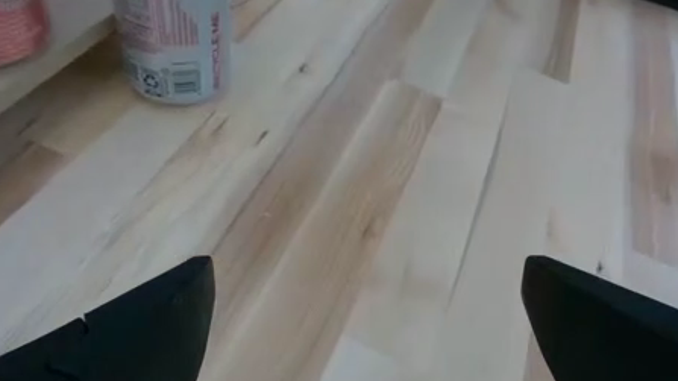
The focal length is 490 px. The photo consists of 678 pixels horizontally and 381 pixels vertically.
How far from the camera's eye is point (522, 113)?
0.370 m

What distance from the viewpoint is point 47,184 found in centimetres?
25.6

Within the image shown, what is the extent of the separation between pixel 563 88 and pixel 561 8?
5.40 inches

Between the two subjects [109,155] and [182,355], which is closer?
[182,355]

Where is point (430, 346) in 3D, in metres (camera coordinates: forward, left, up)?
(0.239, -0.044, -0.076)

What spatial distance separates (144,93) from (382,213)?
0.540 ft

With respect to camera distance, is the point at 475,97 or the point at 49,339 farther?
the point at 475,97

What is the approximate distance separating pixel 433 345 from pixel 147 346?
0.623 feet

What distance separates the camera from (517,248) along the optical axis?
28.8cm

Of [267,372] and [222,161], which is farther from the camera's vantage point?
[222,161]

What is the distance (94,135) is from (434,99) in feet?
0.751

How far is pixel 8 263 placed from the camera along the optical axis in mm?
225

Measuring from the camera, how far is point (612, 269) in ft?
0.956

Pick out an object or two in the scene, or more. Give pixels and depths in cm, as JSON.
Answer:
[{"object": "silver can", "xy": [170, 6], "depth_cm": 25.8}]

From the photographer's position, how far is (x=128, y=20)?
26.7 centimetres

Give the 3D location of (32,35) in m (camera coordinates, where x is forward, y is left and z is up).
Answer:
(0.240, 0.154, 0.078)

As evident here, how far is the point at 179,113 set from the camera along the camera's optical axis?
0.306 meters

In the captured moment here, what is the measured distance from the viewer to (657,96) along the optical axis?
417 mm
